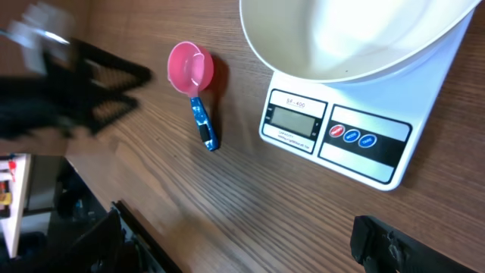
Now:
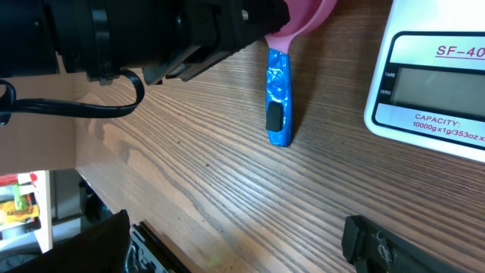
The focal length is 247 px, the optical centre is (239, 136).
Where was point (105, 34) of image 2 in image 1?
moved
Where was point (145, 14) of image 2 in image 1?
moved
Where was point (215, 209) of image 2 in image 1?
[176, 188]
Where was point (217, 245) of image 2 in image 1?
[174, 215]
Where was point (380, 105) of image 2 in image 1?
[265, 124]
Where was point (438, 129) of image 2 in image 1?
[286, 139]
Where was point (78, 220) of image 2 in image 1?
[48, 214]
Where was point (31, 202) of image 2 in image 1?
[4, 190]
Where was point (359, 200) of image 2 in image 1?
[257, 180]
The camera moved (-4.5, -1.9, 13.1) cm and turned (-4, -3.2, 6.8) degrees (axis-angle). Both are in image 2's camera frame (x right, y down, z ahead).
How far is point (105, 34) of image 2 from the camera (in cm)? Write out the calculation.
In image 1: it moved, so can't triangulate
Estimated depth ≈ 11.9 cm
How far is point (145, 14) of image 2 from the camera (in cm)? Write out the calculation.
In image 1: it moved, so can't triangulate
Estimated depth ≈ 12.6 cm
